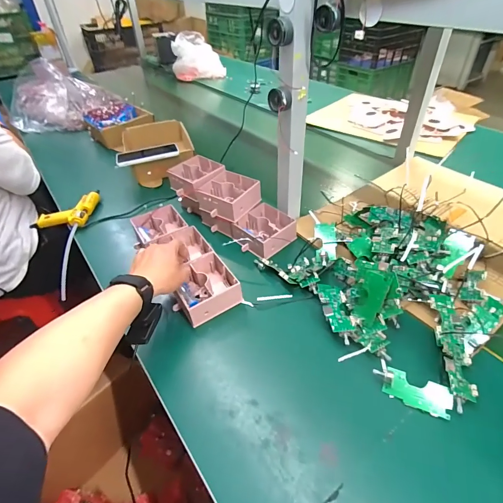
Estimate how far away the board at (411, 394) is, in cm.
45.2
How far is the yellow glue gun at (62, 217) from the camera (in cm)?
82.0
